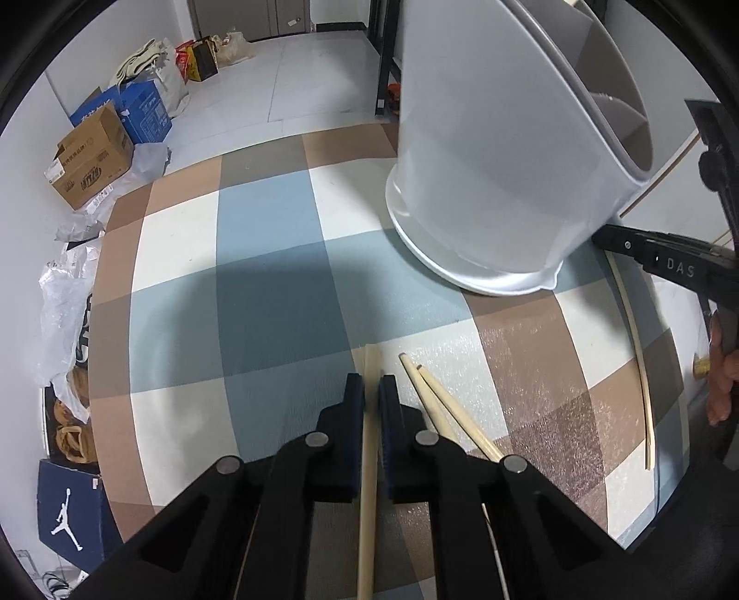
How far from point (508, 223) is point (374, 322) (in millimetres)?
77

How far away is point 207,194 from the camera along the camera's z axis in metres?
0.161

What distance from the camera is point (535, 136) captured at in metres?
0.054

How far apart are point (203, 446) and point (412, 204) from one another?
0.500 ft

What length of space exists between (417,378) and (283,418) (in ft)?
0.211

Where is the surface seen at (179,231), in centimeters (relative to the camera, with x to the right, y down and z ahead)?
(-12.2, -5.4, 14.9)

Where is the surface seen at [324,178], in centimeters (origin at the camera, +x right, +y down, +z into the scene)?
(-2.9, -8.9, 16.8)

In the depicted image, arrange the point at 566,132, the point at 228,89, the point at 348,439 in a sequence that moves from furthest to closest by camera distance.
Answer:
the point at 228,89 > the point at 348,439 > the point at 566,132

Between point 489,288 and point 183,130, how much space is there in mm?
1285

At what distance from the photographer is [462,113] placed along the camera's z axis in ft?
0.211

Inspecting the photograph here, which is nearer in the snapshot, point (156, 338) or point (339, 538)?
point (339, 538)

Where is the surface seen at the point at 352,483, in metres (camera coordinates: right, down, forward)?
(-0.004, 0.044, 0.066)

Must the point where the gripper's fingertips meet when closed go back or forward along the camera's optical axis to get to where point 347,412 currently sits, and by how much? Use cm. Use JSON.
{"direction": "back", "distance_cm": 3.8}

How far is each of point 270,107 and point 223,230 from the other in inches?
41.98

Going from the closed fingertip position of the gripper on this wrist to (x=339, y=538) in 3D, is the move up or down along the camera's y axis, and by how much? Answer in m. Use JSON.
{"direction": "down", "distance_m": 0.068}

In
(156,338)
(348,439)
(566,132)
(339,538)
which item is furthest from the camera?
(156,338)

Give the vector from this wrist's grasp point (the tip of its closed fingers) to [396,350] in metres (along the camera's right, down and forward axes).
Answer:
(0.014, -0.018, 0.003)

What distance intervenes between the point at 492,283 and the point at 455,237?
1.41 inches

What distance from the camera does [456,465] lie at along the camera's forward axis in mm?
65

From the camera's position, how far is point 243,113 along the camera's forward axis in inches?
32.69

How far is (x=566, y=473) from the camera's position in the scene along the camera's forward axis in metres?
0.113

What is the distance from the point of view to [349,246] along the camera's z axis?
0.498 feet

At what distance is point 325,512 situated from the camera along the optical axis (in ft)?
0.345

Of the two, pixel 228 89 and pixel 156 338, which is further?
pixel 228 89

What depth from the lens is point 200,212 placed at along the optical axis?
0.155 meters

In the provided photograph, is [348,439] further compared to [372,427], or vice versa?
[372,427]

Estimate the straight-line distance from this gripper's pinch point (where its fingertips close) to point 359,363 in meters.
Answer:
0.013
